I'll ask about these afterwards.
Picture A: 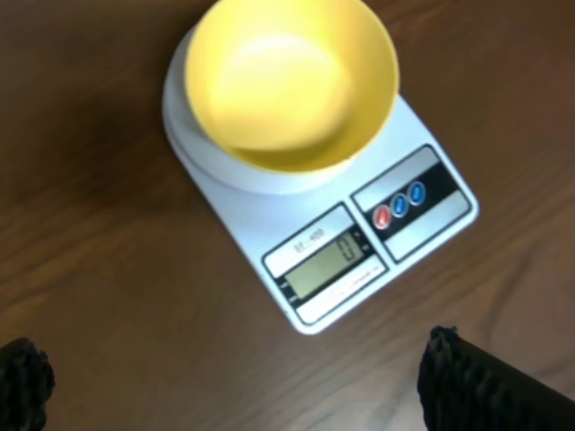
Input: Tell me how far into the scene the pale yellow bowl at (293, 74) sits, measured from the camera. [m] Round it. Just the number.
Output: 0.29
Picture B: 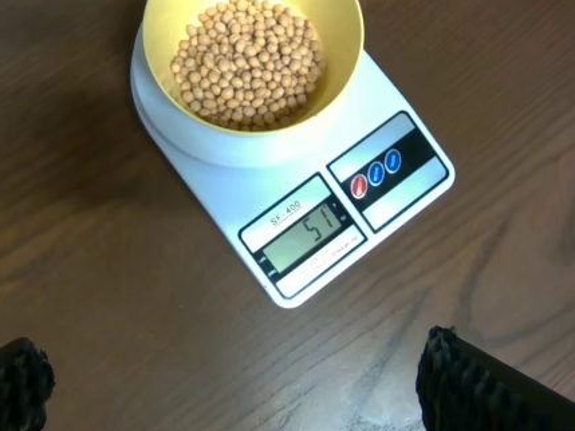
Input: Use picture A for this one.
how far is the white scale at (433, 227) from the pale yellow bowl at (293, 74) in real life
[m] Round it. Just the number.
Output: 0.14
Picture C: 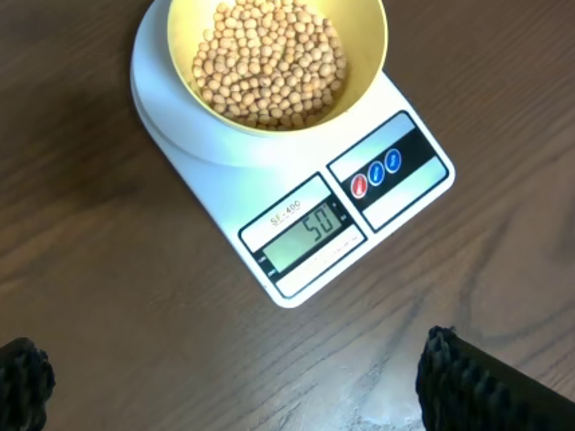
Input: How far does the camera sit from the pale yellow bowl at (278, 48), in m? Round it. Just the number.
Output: 0.27
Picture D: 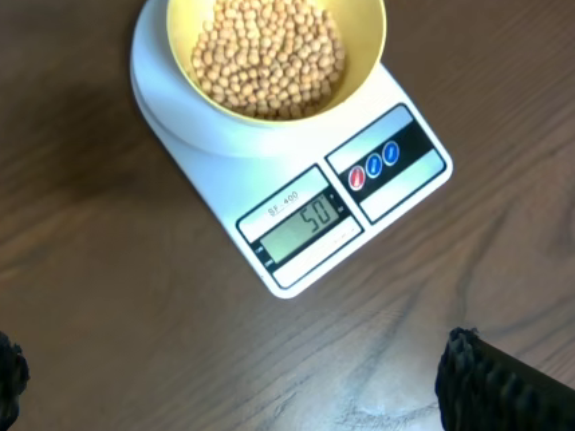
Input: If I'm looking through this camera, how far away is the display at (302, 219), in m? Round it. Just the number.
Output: 0.29
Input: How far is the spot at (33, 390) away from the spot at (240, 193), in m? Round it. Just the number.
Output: 0.19
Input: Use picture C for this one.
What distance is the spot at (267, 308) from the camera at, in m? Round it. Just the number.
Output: 0.29
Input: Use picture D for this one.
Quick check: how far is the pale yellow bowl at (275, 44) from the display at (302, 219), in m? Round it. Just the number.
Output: 0.11
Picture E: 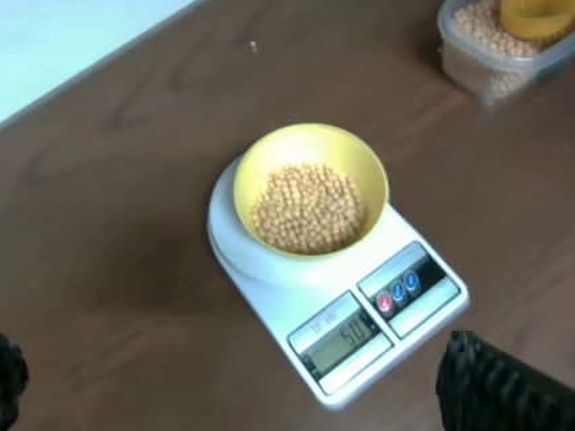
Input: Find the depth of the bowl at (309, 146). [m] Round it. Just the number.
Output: 0.39
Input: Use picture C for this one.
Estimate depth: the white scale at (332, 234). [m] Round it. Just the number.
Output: 0.29
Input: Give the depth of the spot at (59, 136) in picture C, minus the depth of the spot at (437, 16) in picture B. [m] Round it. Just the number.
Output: -0.05
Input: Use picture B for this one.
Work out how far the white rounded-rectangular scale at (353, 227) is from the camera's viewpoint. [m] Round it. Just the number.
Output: 0.29
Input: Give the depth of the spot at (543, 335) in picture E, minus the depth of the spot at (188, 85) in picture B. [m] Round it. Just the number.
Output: 0.11
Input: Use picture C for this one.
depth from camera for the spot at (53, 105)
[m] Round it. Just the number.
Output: 0.29
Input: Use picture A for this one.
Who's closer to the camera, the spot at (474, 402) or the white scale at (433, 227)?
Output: spot at (474, 402)
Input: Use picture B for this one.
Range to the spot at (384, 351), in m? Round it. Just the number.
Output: 0.30
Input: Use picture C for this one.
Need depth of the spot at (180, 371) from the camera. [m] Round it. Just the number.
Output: 0.28
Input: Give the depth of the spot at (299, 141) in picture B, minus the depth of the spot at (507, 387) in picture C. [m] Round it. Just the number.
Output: 0.18
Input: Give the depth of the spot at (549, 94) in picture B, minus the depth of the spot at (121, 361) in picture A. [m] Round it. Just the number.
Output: 0.06
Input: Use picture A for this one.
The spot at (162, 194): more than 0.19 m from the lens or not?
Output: Yep.
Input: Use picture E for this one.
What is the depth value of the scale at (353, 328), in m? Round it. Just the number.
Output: 0.36
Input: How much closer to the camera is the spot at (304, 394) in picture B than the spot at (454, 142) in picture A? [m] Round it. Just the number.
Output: 0.05
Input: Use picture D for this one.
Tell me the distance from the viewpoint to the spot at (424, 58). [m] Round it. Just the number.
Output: 0.33
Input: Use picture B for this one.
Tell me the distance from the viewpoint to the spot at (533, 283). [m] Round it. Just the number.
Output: 0.32
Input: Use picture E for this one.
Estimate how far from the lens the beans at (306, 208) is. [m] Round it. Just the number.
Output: 0.38
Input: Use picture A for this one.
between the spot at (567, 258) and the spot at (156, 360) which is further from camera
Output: spot at (567, 258)
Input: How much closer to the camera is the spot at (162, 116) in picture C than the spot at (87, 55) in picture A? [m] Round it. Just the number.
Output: 0.05
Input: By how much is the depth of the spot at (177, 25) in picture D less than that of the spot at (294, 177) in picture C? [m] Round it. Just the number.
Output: 0.05
